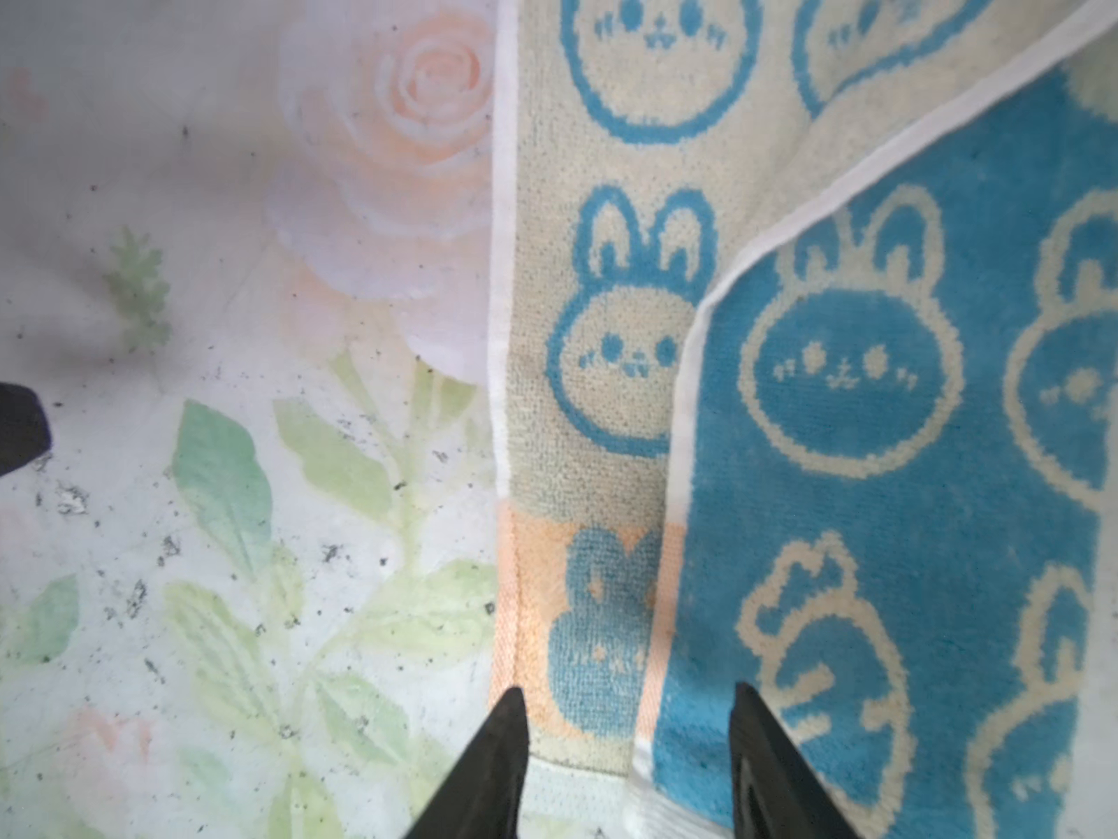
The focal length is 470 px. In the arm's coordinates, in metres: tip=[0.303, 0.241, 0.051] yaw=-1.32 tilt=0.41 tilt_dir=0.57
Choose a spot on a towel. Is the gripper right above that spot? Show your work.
Towel: pixel (820, 205)
Where the gripper would land: (643, 622)
Offset right in the picture ≈ 0.045 m
Offset up in the picture ≈ 0.102 m
Picture right, in the arm's axes = (cos(yaw), sin(yaw)) = (cos(-1.32), sin(-1.32)) = (0.248, -0.969)
Picture up, in the arm's axes = (-sin(yaw), cos(yaw)) = (0.969, 0.248)
Move = offset right * picture right + offset up * picture up = 0.045 * (0.248, -0.969) + 0.102 * (0.969, 0.248) = (0.110, -0.018) m
New position = tip + move = (0.303, 0.241) + (0.110, -0.018) = (0.413, 0.223) m
Distance to move = sqrt(0.110^2 + (-0.018)^2) = 0.111 m
Lined up (within 0.02 m)? 0.111 >= 0.02, so no
